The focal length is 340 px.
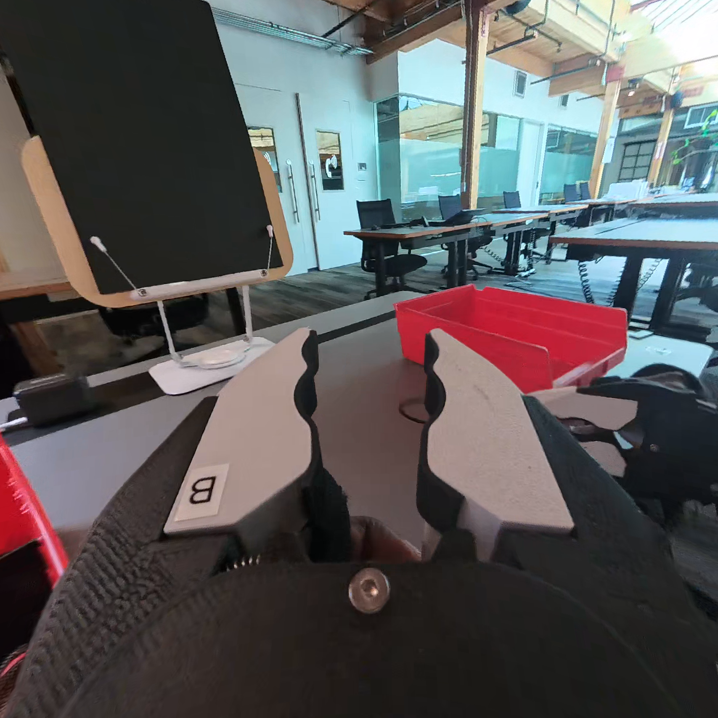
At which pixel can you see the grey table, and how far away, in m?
(362, 390), 0.528 m

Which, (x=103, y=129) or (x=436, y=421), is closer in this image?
(x=436, y=421)

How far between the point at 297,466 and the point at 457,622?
43 millimetres

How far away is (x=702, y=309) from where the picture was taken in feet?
8.706

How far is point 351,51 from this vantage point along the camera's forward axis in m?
4.681

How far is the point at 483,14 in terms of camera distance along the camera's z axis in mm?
3792

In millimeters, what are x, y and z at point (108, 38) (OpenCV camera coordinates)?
(-357, -458, 500)

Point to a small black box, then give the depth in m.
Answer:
[51, 395], 0.493 m

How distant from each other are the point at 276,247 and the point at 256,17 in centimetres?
513.7

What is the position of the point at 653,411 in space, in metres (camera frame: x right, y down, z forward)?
(0.218, 0.039, 0.241)

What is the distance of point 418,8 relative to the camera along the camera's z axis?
421.4cm

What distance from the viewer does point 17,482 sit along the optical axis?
248 mm

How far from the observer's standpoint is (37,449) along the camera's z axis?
449 mm

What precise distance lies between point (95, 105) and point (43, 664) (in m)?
0.678

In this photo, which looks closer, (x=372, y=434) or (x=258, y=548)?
(x=258, y=548)

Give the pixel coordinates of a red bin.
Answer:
[515,338]

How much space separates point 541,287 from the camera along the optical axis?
12.094ft

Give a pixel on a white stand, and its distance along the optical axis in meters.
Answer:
(216, 359), 0.658 meters

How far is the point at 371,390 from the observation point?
1.712 feet

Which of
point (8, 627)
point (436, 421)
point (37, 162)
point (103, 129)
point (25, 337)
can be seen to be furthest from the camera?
point (25, 337)

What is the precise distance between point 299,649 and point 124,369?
76.5 centimetres
